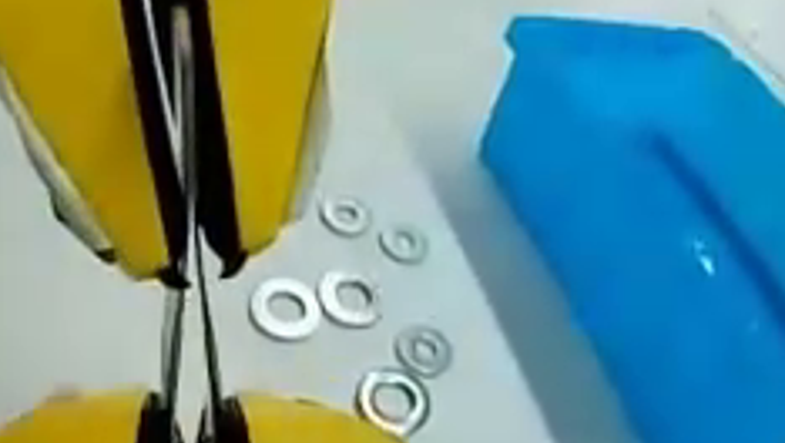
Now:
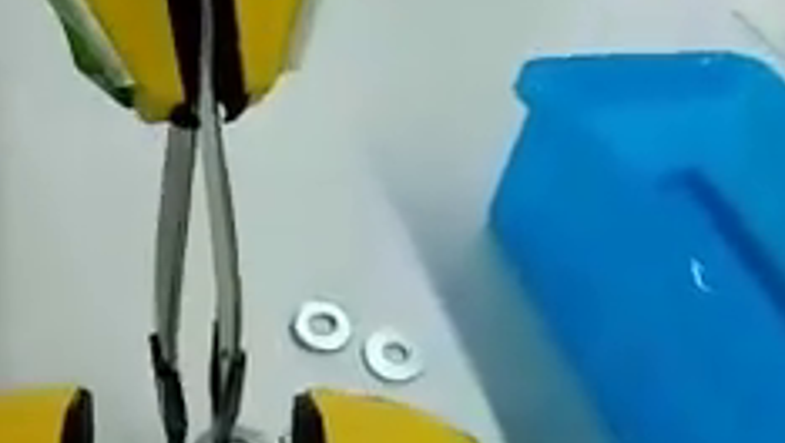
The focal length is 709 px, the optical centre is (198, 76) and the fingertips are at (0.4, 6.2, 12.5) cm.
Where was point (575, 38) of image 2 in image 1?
[560, 6]
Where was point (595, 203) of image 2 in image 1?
[573, 146]
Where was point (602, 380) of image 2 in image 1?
[577, 283]
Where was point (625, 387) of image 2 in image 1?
[597, 290]
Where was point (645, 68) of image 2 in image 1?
[619, 34]
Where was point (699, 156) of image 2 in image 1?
[665, 119]
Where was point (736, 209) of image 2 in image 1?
[696, 168]
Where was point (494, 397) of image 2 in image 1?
[487, 288]
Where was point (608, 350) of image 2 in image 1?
[583, 261]
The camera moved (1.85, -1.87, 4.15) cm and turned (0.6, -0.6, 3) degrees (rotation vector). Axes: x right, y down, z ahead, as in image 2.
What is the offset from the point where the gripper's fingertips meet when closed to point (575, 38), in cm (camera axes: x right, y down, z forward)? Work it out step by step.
In image 1: (560, 6)
Lens distortion: too large to triangulate
Depth: about 30.4 cm
Right of the camera: about 18.0 cm
Down from the camera: about -1.8 cm
From the fingertips = (right, down, depth) - fingertips = (18.0, -1.8, 30.4) - (0.4, 6.2, 12.5) = (17.6, -8.0, 17.9) cm
Between the fingers? no
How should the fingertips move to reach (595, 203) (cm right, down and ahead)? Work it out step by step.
In image 1: (573, 146)
Lens distortion: too large to triangulate
Depth: about 15.1 cm
Right of the camera: about 9.6 cm
Down from the camera: about 3.1 cm
From the fingertips = (right, down, depth) - fingertips = (9.6, 3.1, 15.1) - (0.4, 6.2, 12.5) = (9.2, -3.1, 2.6) cm
Between the fingers? no
